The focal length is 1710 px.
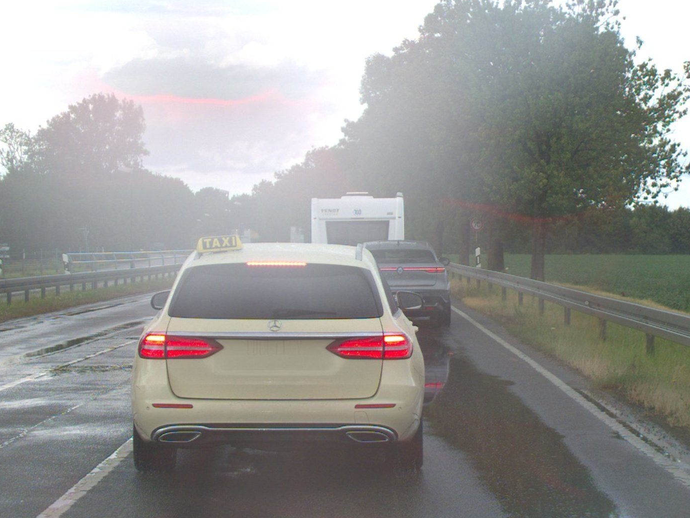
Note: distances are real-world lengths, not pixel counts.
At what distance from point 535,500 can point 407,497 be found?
2.42 feet

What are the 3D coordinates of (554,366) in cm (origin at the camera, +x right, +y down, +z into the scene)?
(246, 126, 2003)

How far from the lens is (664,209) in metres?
58.6

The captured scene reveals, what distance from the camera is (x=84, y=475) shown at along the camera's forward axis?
11.1 meters

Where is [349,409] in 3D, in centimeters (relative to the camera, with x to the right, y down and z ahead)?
(3, 86, 993)

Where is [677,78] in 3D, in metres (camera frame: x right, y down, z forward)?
(11.79, -6.35, 60.36)

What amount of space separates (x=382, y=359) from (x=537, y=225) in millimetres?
67610

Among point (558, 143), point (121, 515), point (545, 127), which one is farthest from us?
point (558, 143)

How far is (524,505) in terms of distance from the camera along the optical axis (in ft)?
32.0

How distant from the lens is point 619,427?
1382 cm

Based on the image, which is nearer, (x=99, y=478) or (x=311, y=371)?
(x=311, y=371)

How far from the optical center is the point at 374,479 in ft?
33.0

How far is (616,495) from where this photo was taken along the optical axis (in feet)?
33.0

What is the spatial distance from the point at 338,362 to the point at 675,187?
53.3 m

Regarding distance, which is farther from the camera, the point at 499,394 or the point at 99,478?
the point at 99,478

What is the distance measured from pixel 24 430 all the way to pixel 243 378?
426 centimetres

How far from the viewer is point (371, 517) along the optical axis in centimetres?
957

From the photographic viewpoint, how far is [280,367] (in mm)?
9949

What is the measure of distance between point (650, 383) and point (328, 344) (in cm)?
754

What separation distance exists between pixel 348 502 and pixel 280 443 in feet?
1.72

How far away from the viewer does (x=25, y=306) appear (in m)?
37.9

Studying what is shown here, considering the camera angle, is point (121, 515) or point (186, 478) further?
point (186, 478)

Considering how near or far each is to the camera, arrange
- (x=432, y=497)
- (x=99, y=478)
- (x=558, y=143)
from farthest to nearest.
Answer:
1. (x=558, y=143)
2. (x=99, y=478)
3. (x=432, y=497)
